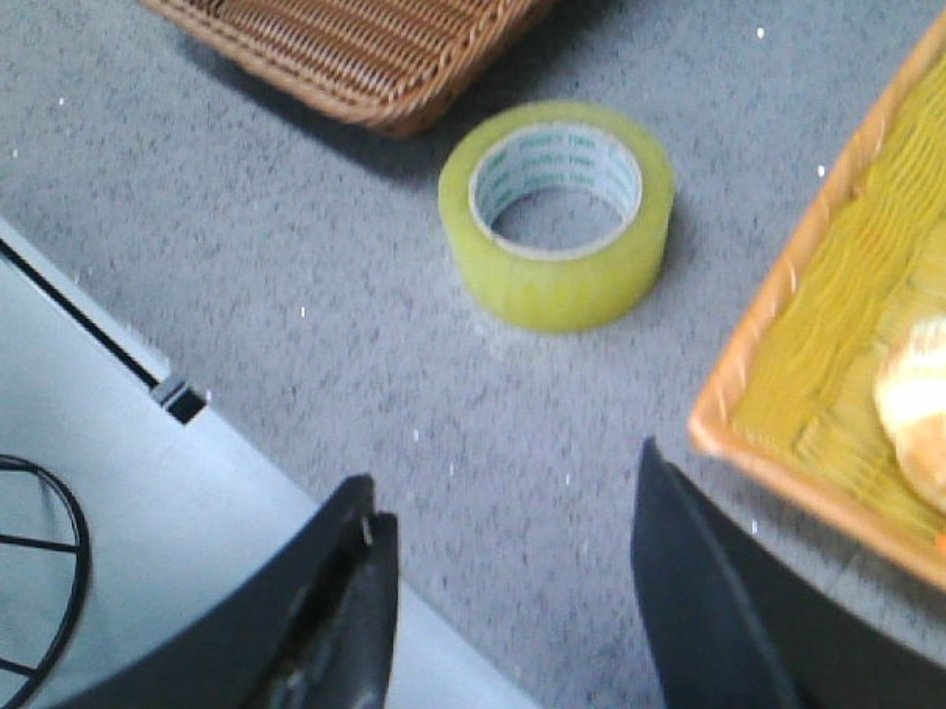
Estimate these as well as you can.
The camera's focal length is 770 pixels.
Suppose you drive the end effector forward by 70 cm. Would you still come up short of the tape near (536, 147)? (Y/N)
N
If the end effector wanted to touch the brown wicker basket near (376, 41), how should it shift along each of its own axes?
left: 7.8 cm, up: 6.2 cm, forward: 40.4 cm
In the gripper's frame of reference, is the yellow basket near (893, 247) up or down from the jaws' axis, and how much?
down: 2.4 cm
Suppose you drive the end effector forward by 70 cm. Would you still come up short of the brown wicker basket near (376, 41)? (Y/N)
N
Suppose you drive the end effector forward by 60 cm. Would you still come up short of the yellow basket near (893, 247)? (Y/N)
N
